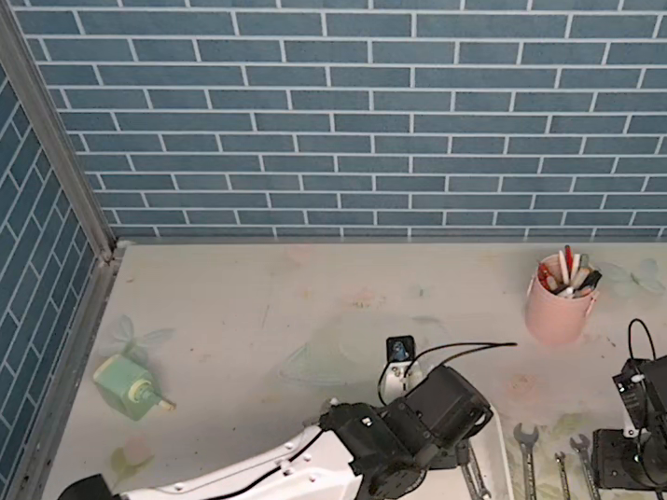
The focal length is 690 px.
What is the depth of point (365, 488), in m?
0.567
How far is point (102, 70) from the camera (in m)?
1.012
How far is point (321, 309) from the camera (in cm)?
113.6
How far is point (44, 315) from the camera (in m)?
1.073
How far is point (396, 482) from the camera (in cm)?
59.0
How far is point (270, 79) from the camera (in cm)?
101.7
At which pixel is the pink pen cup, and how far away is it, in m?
(562, 298), 1.007 m
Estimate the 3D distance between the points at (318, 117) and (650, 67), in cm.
50.3
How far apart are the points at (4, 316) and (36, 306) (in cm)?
8.6
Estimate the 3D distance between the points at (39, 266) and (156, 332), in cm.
19.9
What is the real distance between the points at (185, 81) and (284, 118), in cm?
15.4
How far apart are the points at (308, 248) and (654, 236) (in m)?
0.638
